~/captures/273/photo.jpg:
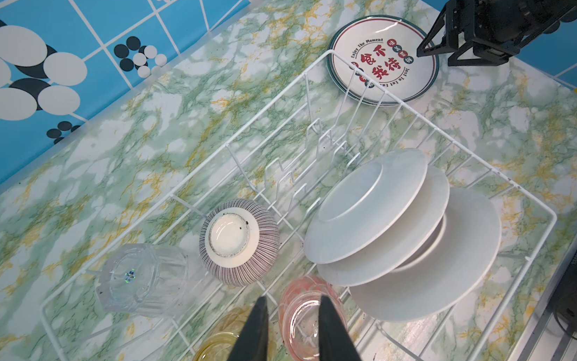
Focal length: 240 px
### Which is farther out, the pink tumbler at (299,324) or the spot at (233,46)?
The spot at (233,46).

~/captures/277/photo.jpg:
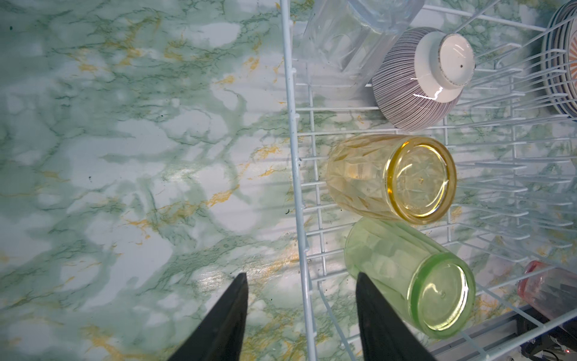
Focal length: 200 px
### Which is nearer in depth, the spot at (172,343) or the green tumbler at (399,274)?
The green tumbler at (399,274).

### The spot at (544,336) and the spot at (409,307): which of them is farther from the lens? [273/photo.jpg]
The spot at (544,336).

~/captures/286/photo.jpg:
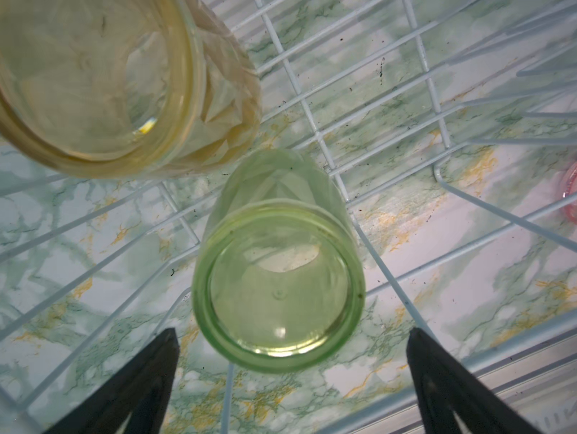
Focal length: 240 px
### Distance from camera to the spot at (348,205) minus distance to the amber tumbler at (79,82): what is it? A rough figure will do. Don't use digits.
Thirteen centimetres.

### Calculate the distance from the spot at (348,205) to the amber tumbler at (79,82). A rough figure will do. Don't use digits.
Seventeen centimetres.

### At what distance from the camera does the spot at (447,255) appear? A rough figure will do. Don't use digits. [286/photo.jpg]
Twenty-two centimetres.

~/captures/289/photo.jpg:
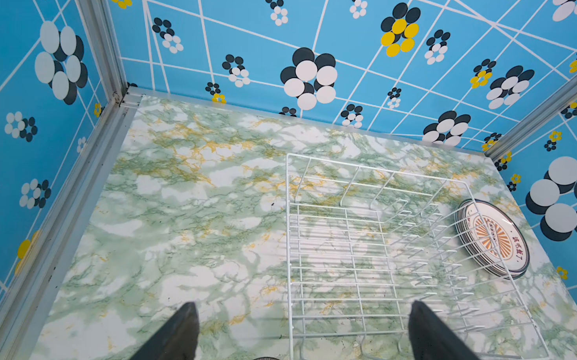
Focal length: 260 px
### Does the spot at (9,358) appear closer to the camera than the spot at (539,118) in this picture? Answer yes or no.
Yes.

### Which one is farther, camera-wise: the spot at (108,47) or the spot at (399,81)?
The spot at (399,81).

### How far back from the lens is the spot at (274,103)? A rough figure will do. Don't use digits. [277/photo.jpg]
Twenty-three centimetres.

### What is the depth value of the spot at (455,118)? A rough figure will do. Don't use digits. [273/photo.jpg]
Forty-two centimetres.

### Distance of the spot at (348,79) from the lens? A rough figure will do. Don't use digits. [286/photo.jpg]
Seventeen centimetres.

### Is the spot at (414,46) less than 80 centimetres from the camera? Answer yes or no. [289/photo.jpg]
Yes.

